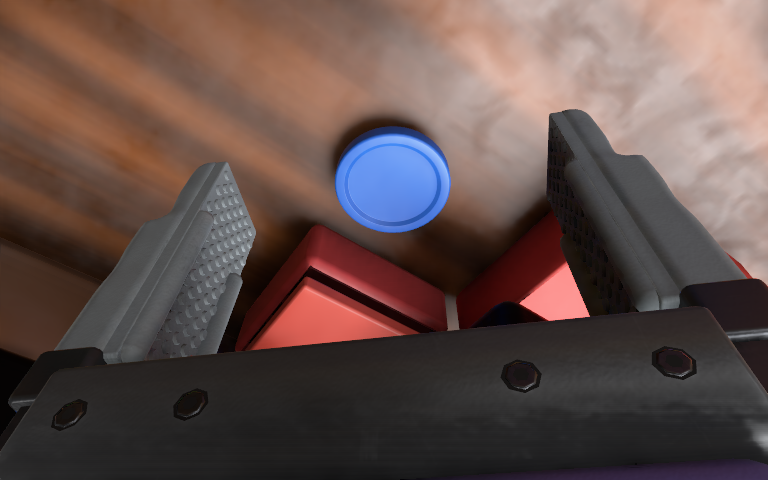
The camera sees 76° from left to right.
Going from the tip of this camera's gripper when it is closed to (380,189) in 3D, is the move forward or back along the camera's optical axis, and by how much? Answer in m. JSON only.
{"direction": "forward", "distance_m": 0.106}

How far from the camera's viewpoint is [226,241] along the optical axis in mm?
140

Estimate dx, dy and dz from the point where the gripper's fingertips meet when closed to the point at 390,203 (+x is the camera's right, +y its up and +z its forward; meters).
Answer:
(0.002, 0.000, 0.111)

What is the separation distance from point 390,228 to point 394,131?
0.057 meters

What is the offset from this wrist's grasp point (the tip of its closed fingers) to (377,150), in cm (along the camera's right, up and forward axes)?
(-0.5, 2.5, 9.2)

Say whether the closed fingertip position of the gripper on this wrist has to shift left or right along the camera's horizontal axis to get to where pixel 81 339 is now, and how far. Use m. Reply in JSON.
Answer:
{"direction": "left", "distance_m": 0.060}

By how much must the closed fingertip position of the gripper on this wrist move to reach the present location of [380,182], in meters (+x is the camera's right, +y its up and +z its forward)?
(-0.004, 0.011, 0.103)

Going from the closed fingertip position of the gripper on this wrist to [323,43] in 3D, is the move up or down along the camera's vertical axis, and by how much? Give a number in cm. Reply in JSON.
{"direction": "up", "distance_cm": 7.2}

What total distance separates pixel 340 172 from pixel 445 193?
0.182ft

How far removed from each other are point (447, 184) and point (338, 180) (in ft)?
0.184

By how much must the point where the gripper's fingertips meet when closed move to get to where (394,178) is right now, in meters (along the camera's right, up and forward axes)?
(0.004, 0.013, 0.102)

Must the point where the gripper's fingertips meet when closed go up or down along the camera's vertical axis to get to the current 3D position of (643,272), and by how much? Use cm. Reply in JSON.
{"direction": "down", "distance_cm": 2.5}

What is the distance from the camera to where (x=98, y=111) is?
0.253 m

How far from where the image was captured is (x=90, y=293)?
306 millimetres

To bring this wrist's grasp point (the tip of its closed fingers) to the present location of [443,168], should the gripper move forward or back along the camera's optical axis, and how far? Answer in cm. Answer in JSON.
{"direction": "forward", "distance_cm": 9.5}

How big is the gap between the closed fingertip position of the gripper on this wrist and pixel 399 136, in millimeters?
91

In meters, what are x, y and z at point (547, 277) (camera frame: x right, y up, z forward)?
(0.085, -0.019, 0.255)

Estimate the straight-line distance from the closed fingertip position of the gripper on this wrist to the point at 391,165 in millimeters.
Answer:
99

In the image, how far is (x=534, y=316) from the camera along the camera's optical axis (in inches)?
9.31

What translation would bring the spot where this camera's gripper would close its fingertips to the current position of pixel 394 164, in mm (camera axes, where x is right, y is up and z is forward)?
(4, 19, 96)
